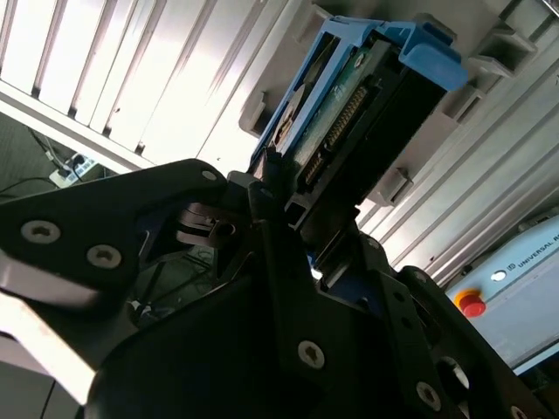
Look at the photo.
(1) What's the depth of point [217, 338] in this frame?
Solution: approximately 6.6 cm
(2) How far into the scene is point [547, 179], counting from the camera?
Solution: approximately 41.3 cm
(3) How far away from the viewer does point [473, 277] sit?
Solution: approximately 44.2 cm
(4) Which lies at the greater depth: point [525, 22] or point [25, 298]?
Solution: point [525, 22]
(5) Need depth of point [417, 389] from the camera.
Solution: approximately 6.9 cm
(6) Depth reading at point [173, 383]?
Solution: approximately 5.6 cm
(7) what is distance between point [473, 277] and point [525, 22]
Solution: approximately 29.1 cm
